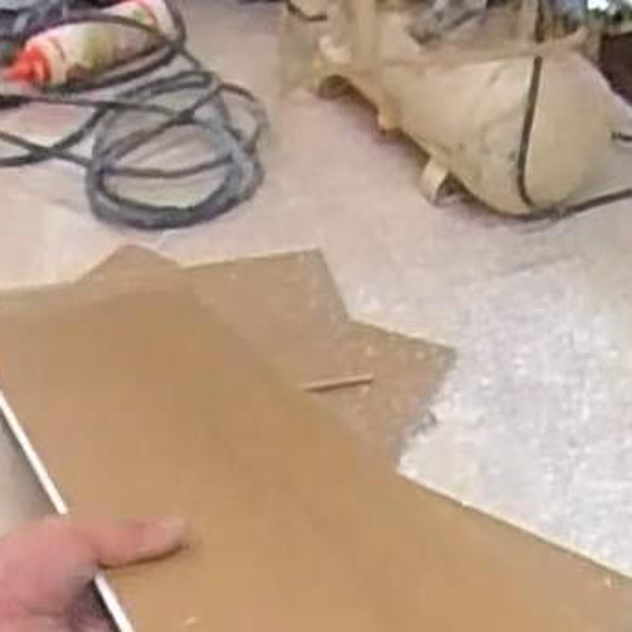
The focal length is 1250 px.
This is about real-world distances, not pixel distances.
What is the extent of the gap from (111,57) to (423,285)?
0.51m

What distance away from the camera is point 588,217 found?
49.39 inches

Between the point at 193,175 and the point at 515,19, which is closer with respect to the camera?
the point at 515,19

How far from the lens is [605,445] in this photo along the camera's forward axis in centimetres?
99.2

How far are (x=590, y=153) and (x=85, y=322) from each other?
0.51 metres

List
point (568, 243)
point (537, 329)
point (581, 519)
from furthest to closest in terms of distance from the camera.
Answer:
point (568, 243), point (537, 329), point (581, 519)

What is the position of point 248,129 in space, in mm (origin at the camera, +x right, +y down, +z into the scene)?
(-76, -214, 1453)

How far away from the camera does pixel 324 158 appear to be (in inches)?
53.83

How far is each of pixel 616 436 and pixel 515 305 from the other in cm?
19.0

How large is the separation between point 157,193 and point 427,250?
0.29 metres

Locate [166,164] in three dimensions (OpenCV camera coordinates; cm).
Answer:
(-15.5, -15.7, 131.8)

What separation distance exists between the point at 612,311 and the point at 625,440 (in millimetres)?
165

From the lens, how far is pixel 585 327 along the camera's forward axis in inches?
43.59

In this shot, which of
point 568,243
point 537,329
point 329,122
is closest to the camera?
point 537,329

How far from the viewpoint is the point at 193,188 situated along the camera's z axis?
1285 mm

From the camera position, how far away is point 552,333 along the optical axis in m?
1.10

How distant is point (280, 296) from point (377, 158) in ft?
0.83

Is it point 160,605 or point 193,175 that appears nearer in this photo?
point 160,605

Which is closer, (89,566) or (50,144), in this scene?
(89,566)

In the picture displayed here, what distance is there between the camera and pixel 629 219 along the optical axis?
124.5cm

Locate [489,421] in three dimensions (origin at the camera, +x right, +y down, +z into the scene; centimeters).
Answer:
(14.2, 8.6, 101.3)

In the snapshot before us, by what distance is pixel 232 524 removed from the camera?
2.374 ft

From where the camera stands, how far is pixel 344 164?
134.6 centimetres
